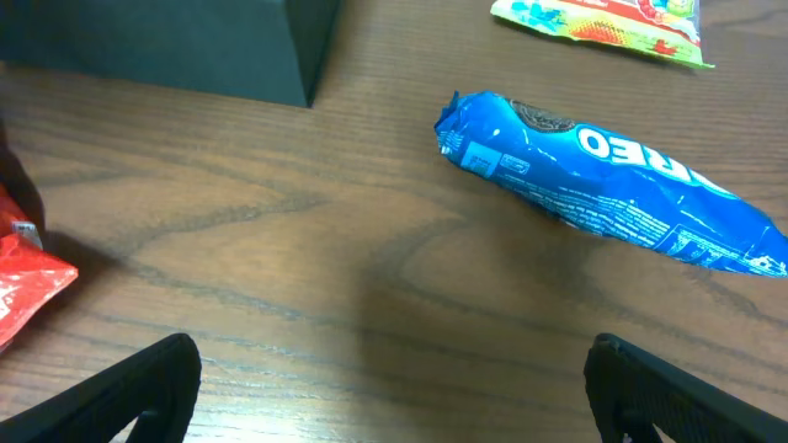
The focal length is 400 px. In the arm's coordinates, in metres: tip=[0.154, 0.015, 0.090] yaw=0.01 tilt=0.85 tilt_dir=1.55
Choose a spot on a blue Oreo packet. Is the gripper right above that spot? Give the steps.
Blue Oreo packet: at (611, 185)
Going straight down, the gripper lands at: (382, 381)
Error right in the image ≈ 0.108 m
Error up in the image ≈ 0.087 m
Image right, in the arm's axes = (cos(yaw), sin(yaw)) = (cos(0.01), sin(0.01)) = (1.000, 0.010)
Image up, in the arm's axes = (-sin(yaw), cos(yaw)) = (-0.010, 1.000)
Move = error right · image right + error up · image up = 0.108 · (1.000, 0.010) + 0.087 · (-0.010, 1.000) = (0.107, 0.088) m
New position = tip + move = (0.154, 0.015) + (0.107, 0.088) = (0.261, 0.103) m
Length of the move = √(0.107² + 0.088²) = 0.139 m
Lined up (within 0.02 m)? 0.139 ≥ 0.02, so no
